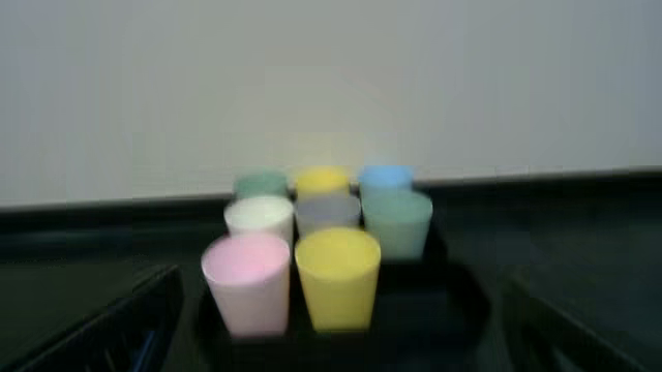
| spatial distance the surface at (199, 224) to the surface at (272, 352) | 29cm |
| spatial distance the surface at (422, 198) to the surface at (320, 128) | 19cm |
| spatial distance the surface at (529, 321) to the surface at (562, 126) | 54cm |
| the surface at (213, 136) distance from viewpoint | 49cm |
